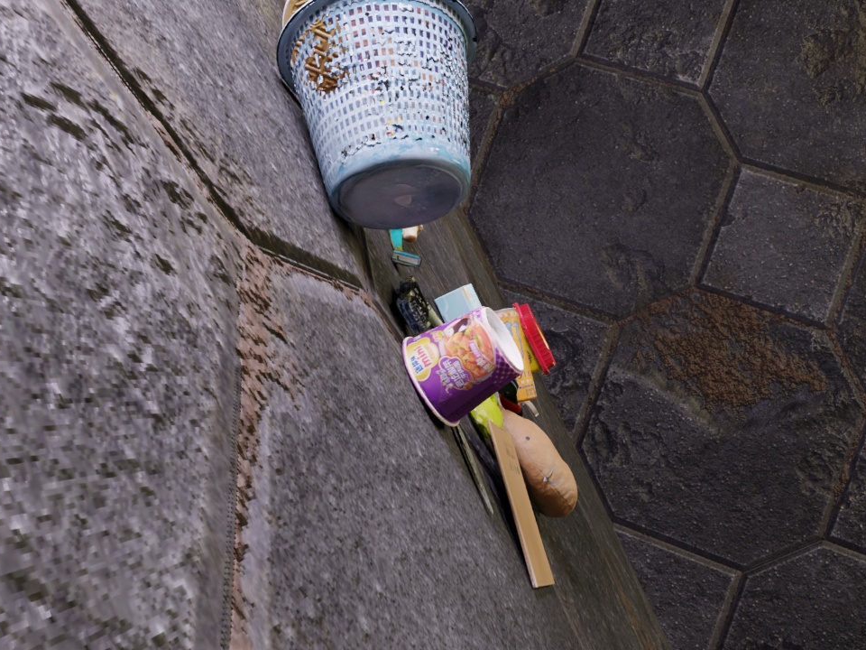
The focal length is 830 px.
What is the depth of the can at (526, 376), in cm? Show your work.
Opposite edges: (507, 307), (529, 401)
Real size ≈ 15.0 cm
Size in pixels = √((529 − 507)² + (401 − 307)²) = 97 px
Depth = focal length × real size / size in pixels = 830 × 15.0 / 97 = 128.4 cm
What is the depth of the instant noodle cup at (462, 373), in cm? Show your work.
Opposite edges: (415, 389), (513, 339)
Real size ≈ 11.8 cm
Size in pixels = √((513 − 415)² + (389 − 339)²) = 110 px
Depth = focal length × real size / size in pixels = 830 × 11.8 / 110 = 89.0 cm
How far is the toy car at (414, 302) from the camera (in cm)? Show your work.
Opposite edges: (401, 281), (425, 331)
Real size ≈ 6.6 cm
Size in pixels = √((425 − 401)² + (331 − 281)²) = 55 px
Depth = focal length × real size / size in pixels = 830 × 6.6 / 55 = 99.6 cm
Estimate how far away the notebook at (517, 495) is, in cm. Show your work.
Opposite edges: (498, 425), (543, 587)
Real size ≈ 21.6 cm
Size in pixels = √((543 − 498)² + (587 − 425)²) = 168 px
Depth = focal length × real size / size in pixels = 830 × 21.6 / 168 = 106.7 cm
